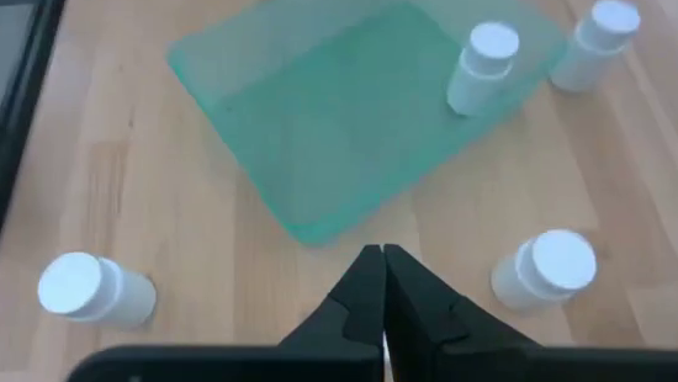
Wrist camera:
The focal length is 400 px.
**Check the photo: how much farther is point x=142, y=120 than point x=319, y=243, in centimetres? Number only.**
5.3

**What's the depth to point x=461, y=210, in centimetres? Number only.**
31.5

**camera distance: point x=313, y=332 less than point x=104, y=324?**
yes

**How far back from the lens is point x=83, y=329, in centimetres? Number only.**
27.8

